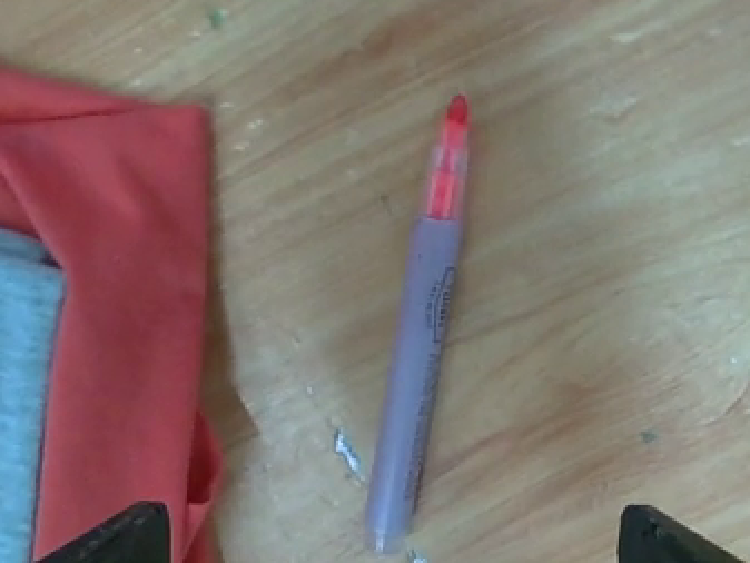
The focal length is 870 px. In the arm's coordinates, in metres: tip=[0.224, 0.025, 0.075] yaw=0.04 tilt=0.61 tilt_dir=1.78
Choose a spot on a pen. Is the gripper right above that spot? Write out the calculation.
Pen: pixel (397, 466)
Spot straight below the gripper: (398, 432)
Offset right in the image ≈ 0.000 m
Offset up in the image ≈ -0.008 m
Image right, in the arm's axes = (cos(yaw), sin(yaw)) = (cos(0.04), sin(0.04)) = (0.999, 0.040)
Image up, in the arm's axes = (-sin(yaw), cos(yaw)) = (-0.040, 0.999)
Move = offset right * image right + offset up * image up = 0.000 * (0.999, 0.040) + (-0.008) * (-0.040, 0.999) = (0.000, -0.008) m
Goal = tip + move = (0.224, 0.025) + (0.000, -0.008) = (0.224, 0.017) m
Length of the move = sqrt(0.000^2 + (-0.008)^2) = 0.008 m
Lined up (within 0.02 m)? 0.008 < 0.02, so yes
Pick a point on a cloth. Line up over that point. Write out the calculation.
Cloth: pixel (96, 172)
Spot straight below the gripper: (398, 432)
Offset right in the image ≈ -0.064 m
Offset up in the image ≈ 0.059 m
Image right, in the arm's axes = (cos(yaw), sin(yaw)) = (cos(0.04), sin(0.04)) = (0.999, 0.040)
Image up, in the arm's axes = (-sin(yaw), cos(yaw)) = (-0.040, 0.999)
Move = offset right * image right + offset up * image up = -0.064 * (0.999, 0.040) + 0.059 * (-0.040, 0.999) = (-0.066, 0.056) m
Goal = tip + move = (0.224, 0.025) + (-0.066, 0.056) = (0.158, 0.081) m
Length of the move = sqrt((-0.066)^2 + 0.056^2) = 0.087 m
Lined up to begin with (within 0.02 m)? 0.087 >= 0.02, so no
